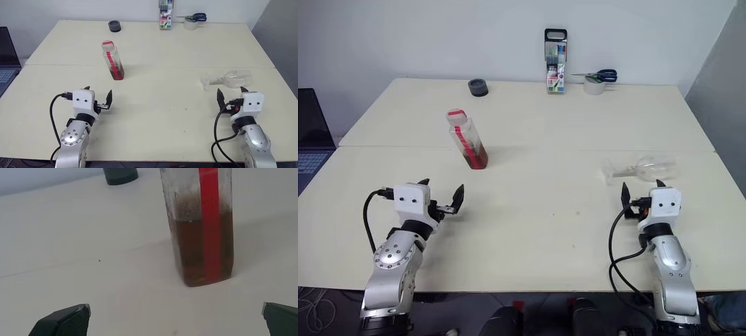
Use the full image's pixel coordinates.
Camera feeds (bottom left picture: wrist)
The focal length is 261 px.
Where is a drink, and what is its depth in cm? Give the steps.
Position in the image: (200, 250)
Opposite edges: (166, 208), (233, 204)
Size in the image = sqrt((233 - 166)**2 + (208 - 204)**2) = 67 px
Real size ~ 4.8 cm
Distance from the camera = focal length * real size / size in the image = 261 * 4.8 / 67 = 18.7 cm
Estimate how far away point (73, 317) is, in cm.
8.4
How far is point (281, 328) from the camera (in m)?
0.09
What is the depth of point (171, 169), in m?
0.17
